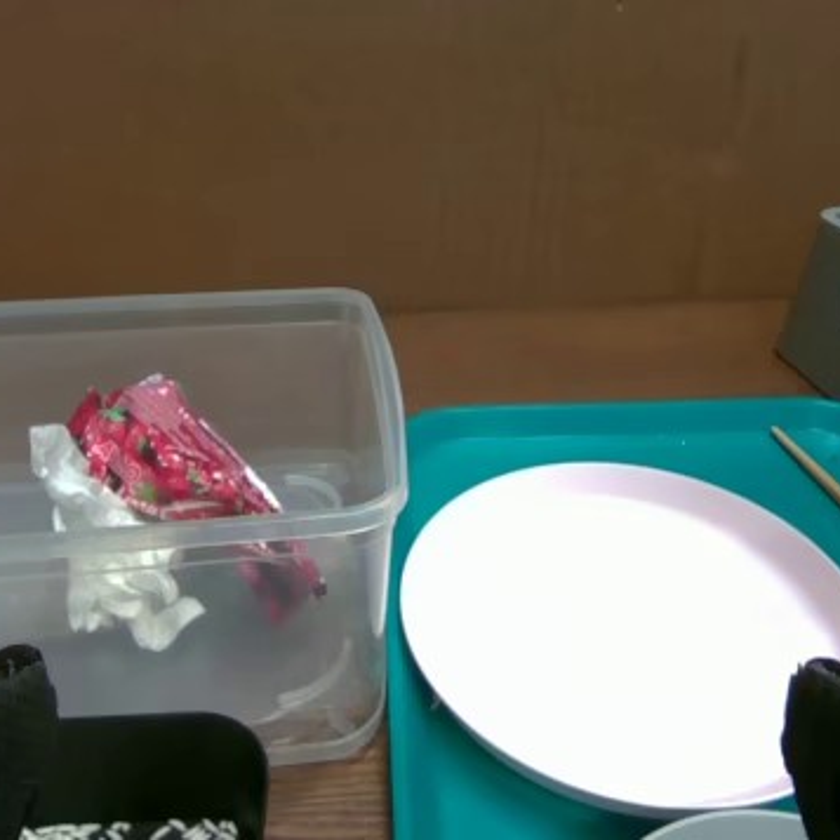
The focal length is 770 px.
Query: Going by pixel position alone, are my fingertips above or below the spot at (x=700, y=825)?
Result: above
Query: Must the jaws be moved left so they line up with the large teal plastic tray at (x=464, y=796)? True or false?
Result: false
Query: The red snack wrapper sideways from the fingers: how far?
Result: left: 0.109 meters
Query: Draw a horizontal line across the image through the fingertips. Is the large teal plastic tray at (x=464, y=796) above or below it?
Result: below
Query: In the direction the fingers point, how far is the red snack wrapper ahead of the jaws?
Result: about 0.204 meters
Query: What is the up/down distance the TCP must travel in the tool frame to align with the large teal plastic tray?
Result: down: 0.154 meters
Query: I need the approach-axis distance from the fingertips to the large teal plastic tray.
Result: about 0.103 meters
